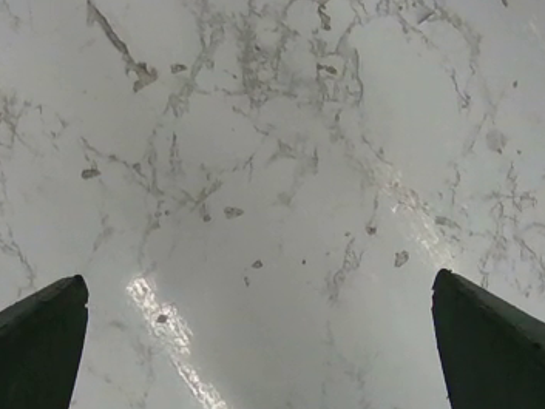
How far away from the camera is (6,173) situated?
0.344 metres

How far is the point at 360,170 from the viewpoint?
0.362m

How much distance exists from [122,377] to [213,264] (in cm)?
8.4

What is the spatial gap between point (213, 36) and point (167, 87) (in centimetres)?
4.1

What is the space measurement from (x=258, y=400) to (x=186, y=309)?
0.226ft

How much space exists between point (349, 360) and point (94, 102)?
8.37 inches

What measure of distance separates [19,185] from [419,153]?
0.235 metres

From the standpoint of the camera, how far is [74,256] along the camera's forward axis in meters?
0.346

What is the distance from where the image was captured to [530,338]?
100 millimetres

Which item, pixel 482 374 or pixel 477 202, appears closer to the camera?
pixel 482 374

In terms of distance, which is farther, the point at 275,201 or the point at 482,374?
the point at 275,201

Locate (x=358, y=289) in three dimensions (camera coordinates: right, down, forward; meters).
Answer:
(0.051, 0.051, 0.360)

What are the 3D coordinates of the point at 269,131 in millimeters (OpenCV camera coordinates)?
(-2, -43, 358)

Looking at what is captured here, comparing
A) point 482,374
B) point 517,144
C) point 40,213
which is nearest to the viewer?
point 482,374

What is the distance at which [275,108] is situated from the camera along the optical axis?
14.12 inches

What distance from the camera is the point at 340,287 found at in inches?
14.15

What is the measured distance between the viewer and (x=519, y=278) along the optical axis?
37.0 centimetres

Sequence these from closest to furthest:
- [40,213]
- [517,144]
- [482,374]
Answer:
[482,374]
[40,213]
[517,144]

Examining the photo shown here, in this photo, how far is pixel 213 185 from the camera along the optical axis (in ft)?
1.162

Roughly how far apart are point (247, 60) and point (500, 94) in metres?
0.156

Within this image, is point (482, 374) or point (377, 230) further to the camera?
point (377, 230)

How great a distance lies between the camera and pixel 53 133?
13.65 inches

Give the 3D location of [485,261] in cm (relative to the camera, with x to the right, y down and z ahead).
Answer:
(13.0, 3.5, 36.8)
